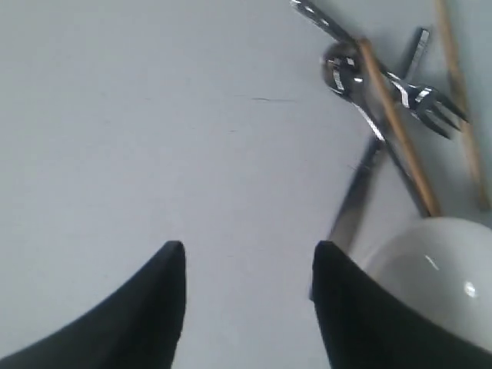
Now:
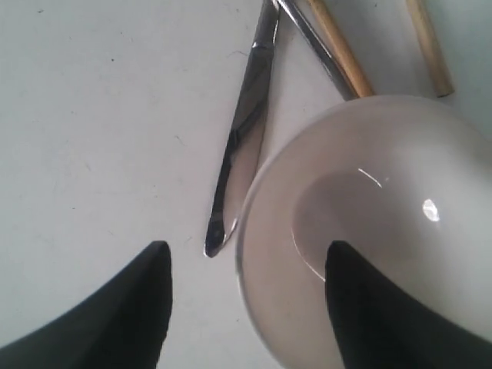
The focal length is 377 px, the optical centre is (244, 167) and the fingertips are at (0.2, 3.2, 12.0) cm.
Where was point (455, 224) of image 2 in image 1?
[488, 303]
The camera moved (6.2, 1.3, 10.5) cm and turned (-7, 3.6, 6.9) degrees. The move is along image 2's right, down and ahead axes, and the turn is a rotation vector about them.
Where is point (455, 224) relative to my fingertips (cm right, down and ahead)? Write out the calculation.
In image 1: (488, 303)
Lens distortion: small
With the camera's turn undone = (488, 303) rotated by (7, -3.6, -6.9) degrees = (460, 223)
Shift in x = 460 - 455 = 5 px, too small to triangulate
Depth by eye ≈ 16.9 cm
Right of the camera ≈ 9.3 cm
Down from the camera ≈ 2.5 cm
Offset = (right, down, depth) - fingertips = (9.3, 2.5, 16.9) - (0.2, 3.2, 12.0) = (9.1, -0.7, 4.9) cm
Between the fingers? no
